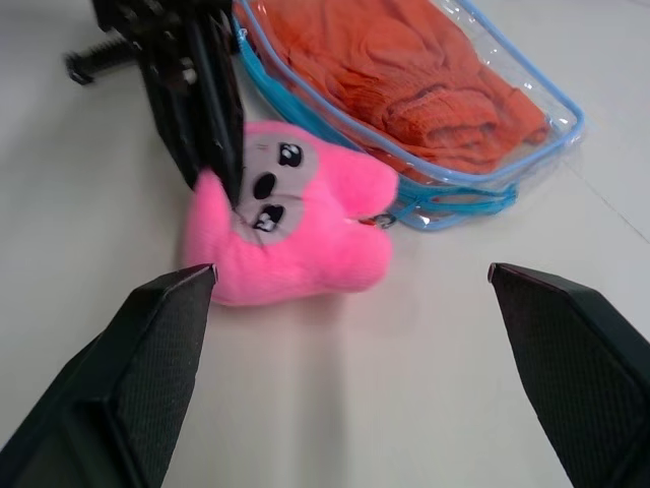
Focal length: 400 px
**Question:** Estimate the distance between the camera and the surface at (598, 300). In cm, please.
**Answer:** 7.2 cm

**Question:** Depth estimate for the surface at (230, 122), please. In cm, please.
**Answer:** 16.4 cm

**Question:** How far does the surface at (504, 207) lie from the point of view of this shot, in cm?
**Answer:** 25.9 cm

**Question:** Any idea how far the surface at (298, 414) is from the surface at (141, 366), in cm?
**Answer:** 12.1 cm

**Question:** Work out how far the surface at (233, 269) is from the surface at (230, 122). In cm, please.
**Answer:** 6.0 cm

